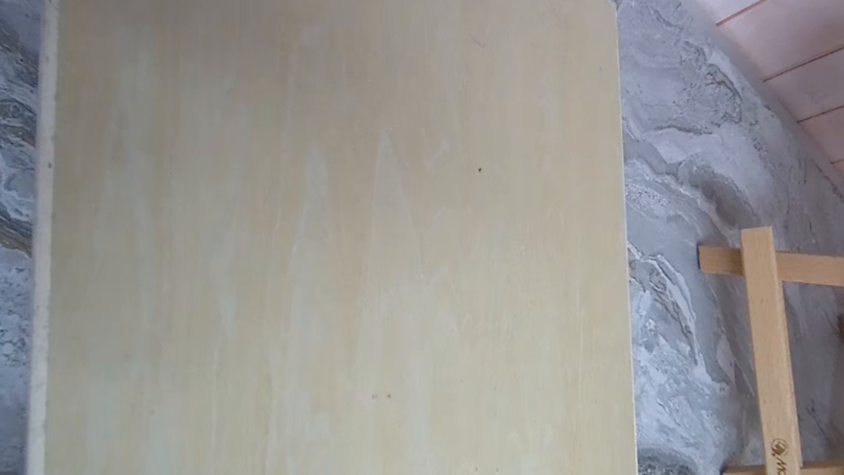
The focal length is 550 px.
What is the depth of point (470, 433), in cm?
22.8
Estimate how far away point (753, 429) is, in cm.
42.1
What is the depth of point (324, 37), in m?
0.209
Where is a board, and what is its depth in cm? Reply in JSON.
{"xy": [334, 289], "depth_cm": 19.9}
